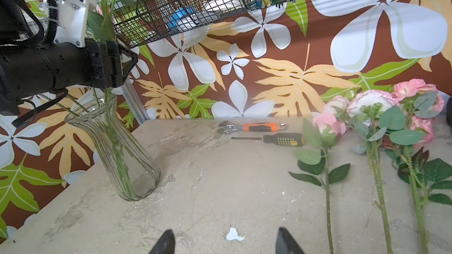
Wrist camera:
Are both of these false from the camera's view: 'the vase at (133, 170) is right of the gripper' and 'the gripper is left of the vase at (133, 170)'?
Yes.
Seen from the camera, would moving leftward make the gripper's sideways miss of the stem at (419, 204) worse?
Yes.
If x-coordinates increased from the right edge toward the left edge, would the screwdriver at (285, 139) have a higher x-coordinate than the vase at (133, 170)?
No.
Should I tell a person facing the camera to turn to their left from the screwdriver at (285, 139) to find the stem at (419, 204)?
Yes.
